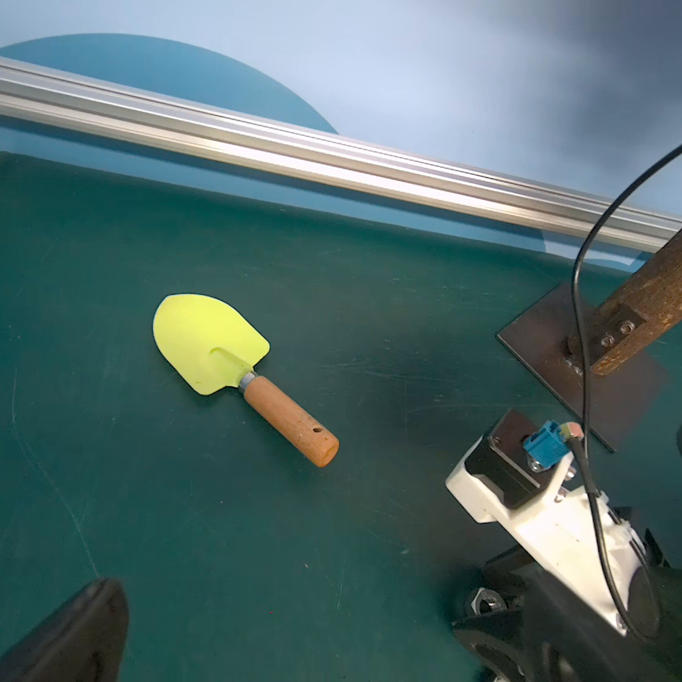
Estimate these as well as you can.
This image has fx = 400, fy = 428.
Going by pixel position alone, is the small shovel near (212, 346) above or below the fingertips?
above
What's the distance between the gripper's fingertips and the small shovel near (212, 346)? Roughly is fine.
252 mm
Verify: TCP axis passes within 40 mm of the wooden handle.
nope
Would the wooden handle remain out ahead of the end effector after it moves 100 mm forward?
yep
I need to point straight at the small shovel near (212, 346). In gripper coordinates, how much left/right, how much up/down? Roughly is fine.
left 89 mm and down 57 mm
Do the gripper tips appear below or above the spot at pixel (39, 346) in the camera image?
below
